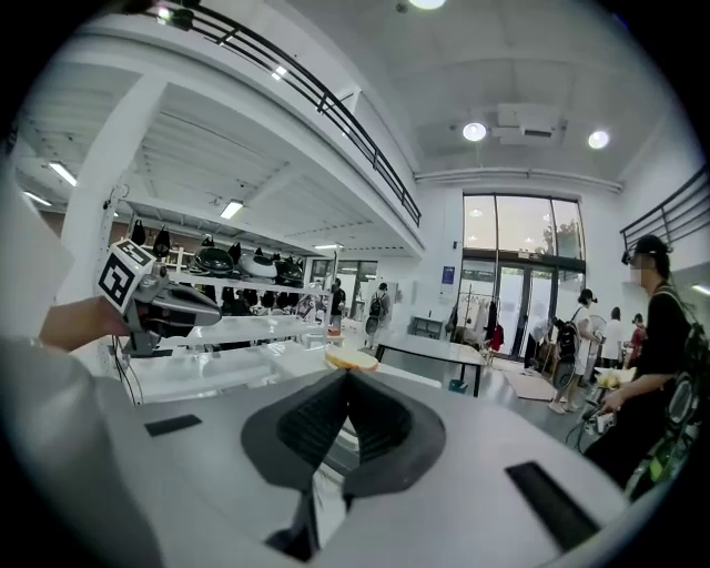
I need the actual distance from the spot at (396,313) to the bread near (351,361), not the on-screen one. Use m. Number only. 4.27
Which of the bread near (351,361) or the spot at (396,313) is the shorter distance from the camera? bread near (351,361)
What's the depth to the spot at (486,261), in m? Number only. 3.52
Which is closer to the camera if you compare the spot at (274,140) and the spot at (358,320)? spot at (274,140)
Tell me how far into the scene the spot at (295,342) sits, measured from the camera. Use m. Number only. 2.20
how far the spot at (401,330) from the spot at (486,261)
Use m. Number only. 2.86
